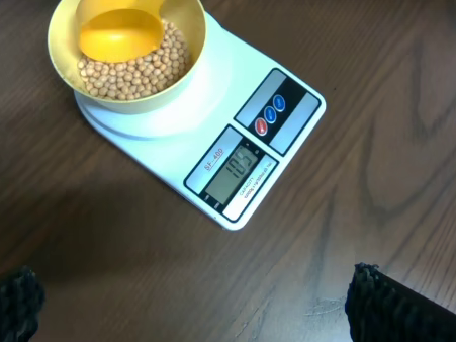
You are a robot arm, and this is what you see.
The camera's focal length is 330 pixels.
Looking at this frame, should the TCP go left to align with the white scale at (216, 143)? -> No.
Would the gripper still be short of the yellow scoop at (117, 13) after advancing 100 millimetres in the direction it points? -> Yes.
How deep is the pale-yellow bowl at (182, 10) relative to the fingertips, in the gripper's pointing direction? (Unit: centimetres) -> The pale-yellow bowl at (182, 10) is 22.5 centimetres ahead.
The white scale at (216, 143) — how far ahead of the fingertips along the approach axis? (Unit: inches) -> Estimated 7.6 inches.
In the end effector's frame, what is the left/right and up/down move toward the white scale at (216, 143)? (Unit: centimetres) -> The sideways and vertical offset from the gripper's axis to the white scale at (216, 143) is 1.7 centimetres right and 2.9 centimetres down.
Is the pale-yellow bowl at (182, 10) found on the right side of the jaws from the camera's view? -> No.
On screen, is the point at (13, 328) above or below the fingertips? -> In the picture, the point at (13, 328) is below the fingertips.
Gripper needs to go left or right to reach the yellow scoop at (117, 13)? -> Should be left.
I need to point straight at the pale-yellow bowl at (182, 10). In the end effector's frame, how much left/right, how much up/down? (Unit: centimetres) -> Go 1.2 centimetres left and 7.3 centimetres up.
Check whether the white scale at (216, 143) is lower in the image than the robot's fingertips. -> No.
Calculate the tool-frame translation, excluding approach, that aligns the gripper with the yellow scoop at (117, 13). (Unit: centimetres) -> The gripper should go 6.2 centimetres left and 7.1 centimetres up.
